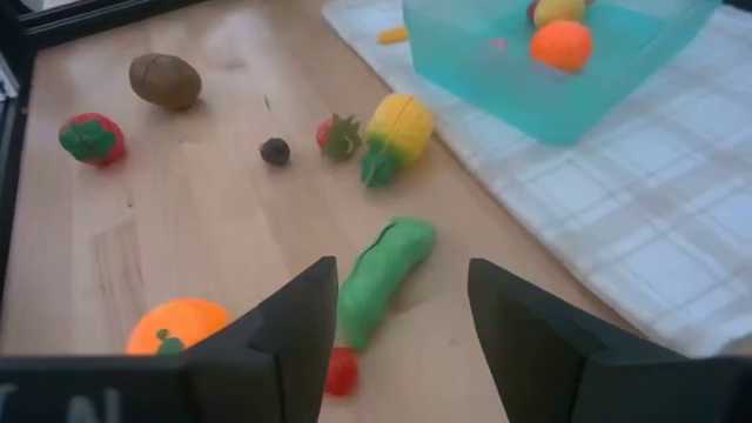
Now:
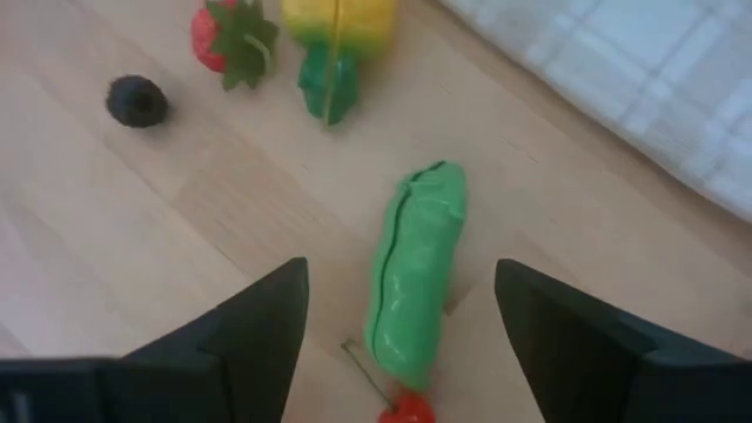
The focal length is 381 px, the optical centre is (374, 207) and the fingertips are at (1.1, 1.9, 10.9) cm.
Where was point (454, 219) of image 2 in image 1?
[415, 241]
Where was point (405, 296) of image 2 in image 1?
[368, 277]
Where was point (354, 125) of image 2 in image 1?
[383, 198]
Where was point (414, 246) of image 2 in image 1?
[385, 251]
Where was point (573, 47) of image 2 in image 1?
[523, 190]
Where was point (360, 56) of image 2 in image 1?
[396, 158]
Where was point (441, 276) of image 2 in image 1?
[395, 275]
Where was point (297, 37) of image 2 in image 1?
[369, 140]
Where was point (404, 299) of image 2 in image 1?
[367, 278]
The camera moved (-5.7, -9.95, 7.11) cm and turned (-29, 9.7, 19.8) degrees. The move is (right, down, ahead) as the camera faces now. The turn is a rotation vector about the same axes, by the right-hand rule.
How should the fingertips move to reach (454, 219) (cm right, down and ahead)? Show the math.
Same point in image 1: (415, 241)
Lens distortion: small
With the camera's turn undone = (415, 241) rotated by (29, -9.7, -19.8) degrees = (325, 36)
Shift in y = 36 − 219 = -183 px
Pixels from centre = 36 − 207 = -171 px
Depth = (focal length × move down − pixels from centre × move ahead) / shift = (381 × (-9.95) − (-171) × 7.11) / (-183) = (-3790.95 − (-1215.81)) / (-183) = -2575.14 / (-183) = 14.1 cm
Right of the camera = (x − centre x) × depth / focal length = (454 − 374) × 14.1 / 381 = 3.0 cm
Down from the camera = (y − centre y) × depth / focal length = (219 − 207) × 14.1 / 381 = 0.4 cm
Offset = (right, down, depth) − fingertips = (3.0, 0.4, 14.1) − (1.1, 1.9, 10.9) = (1.9, -1.5, 3.2) cm
Between the fingers? no
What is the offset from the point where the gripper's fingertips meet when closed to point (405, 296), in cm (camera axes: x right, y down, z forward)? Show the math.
Same point in image 1: (368, 277)
Lens distortion: small
With the camera's turn undone = (368, 277) rotated by (29, -9.7, -19.8) degrees = (292, 92)
Shift in y = 92 − 296 = -204 px
Pixels from centre = 92 − 207 = -115 px
Depth = (focal length × move down − pixels from centre × move ahead) / shift = (381 × (-9.95) − (-115) × 7.11) / (-204) = (-3790.95 − (-817.65)) / (-204) = -2973.3 / (-204) = 14.6 cm
Right of the camera = (x − centre x) × depth / focal length = (405 − 374) × 14.6 / 381 = 1.2 cm
Down from the camera = (y − centre y) × depth / focal length = (296 − 207) × 14.6 / 381 = 3.4 cm
Offset = (right, down, depth) − fingertips = (1.2, 3.4, 14.6) − (1.1, 1.9, 10.9) = (0.1, 1.5, 3.7) cm
Between the fingers? no
